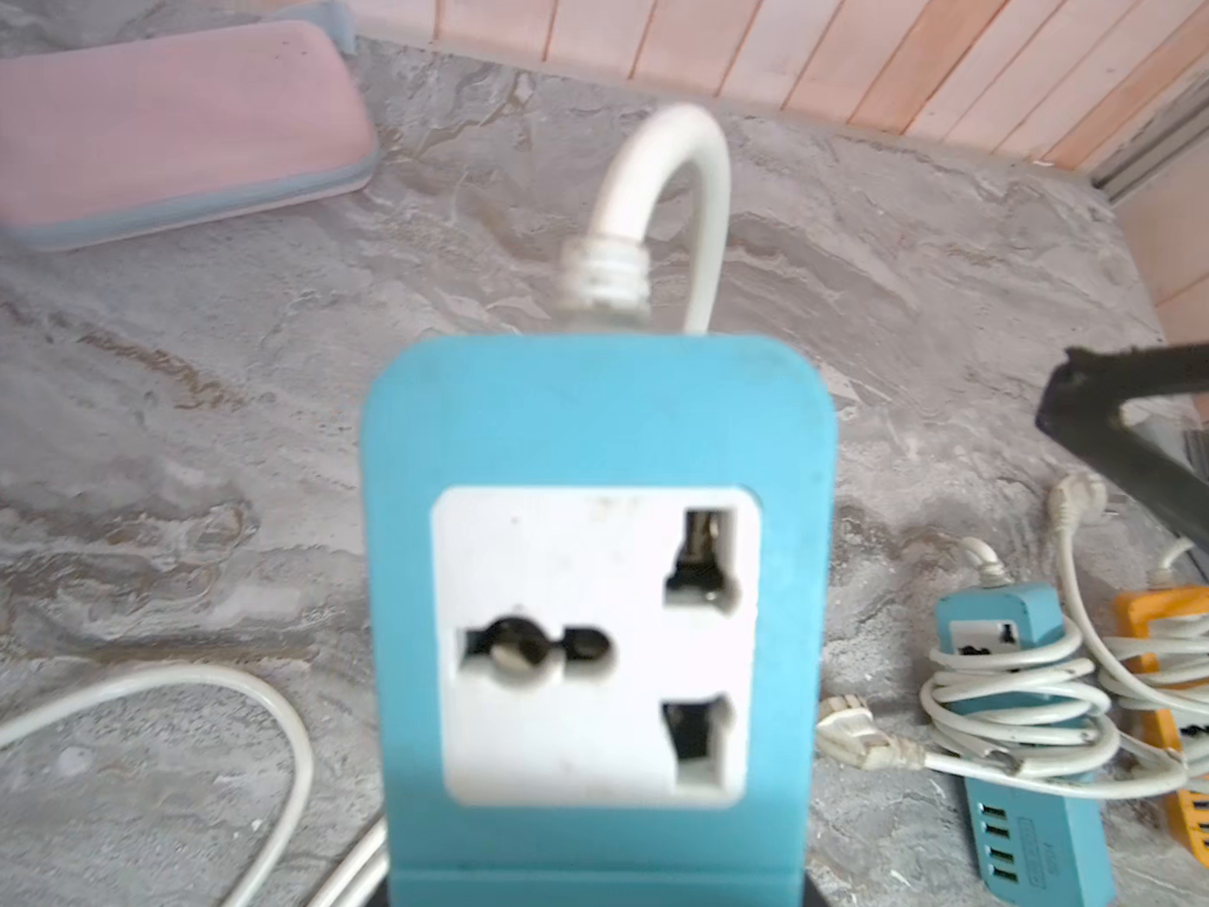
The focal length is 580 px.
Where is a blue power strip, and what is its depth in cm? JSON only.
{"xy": [592, 413], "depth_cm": 6.1}
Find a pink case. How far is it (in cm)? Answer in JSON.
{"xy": [138, 136], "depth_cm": 24.9}
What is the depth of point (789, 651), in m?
0.064
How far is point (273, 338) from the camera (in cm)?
28.2
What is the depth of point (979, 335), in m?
0.450
